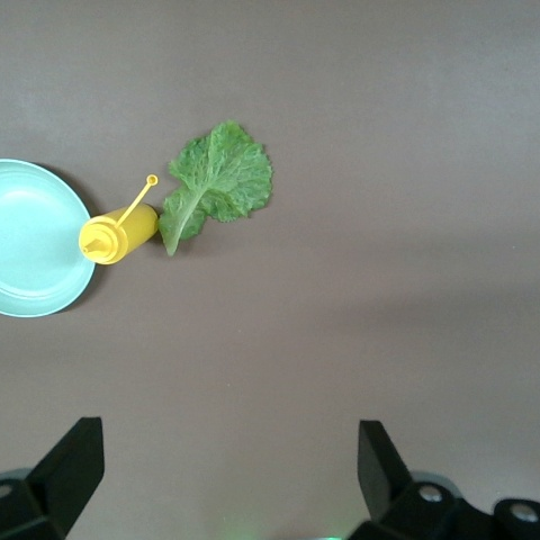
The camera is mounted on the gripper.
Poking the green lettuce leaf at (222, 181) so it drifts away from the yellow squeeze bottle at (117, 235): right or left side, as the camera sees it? Left.
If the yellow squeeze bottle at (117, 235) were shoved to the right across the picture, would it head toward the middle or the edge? The middle.
